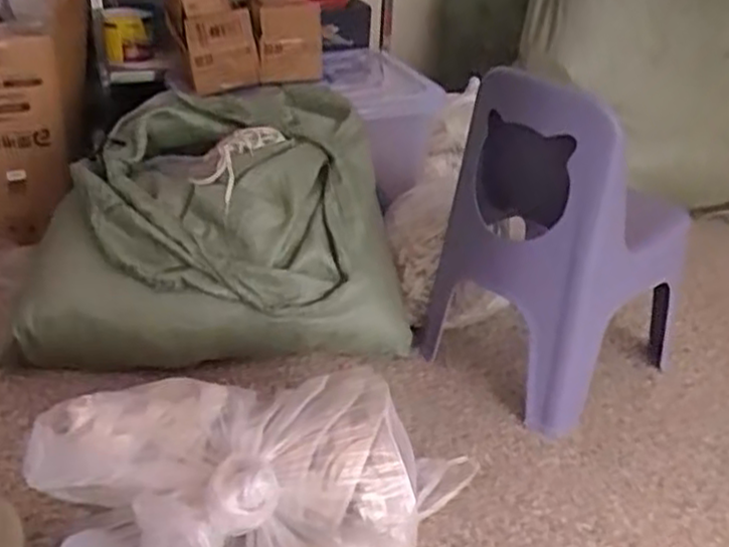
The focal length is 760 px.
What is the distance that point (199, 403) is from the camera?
36.80 inches

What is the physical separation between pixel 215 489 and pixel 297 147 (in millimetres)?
678

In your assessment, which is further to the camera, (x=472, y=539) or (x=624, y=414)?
(x=624, y=414)

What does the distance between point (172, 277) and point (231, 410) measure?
14.96 inches

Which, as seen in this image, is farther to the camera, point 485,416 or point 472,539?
point 485,416

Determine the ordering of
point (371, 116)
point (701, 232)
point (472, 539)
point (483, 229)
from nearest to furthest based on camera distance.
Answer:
point (472, 539)
point (483, 229)
point (371, 116)
point (701, 232)

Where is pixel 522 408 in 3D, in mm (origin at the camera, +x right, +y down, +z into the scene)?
(268, 229, 1290)

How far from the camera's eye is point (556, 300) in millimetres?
1214

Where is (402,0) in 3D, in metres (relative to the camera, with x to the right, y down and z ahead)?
(0.093, -0.665, 1.850)

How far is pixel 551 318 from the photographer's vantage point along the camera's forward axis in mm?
1233

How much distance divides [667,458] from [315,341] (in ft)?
2.026

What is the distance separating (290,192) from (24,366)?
1.995 ft

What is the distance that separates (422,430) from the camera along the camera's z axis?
4.125 ft

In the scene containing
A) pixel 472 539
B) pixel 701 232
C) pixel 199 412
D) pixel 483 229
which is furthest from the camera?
pixel 701 232

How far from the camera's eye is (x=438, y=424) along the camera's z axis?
1.263 meters

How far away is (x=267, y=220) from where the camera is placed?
4.195ft

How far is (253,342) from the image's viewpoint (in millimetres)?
1335

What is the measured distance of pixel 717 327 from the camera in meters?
1.515

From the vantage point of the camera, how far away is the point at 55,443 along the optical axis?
0.878m

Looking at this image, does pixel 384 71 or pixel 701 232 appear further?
pixel 701 232

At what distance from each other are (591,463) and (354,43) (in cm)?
95.9

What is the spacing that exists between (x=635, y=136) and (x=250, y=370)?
3.239 ft

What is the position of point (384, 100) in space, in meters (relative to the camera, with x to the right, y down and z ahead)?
(0.041, -0.353, 1.547)
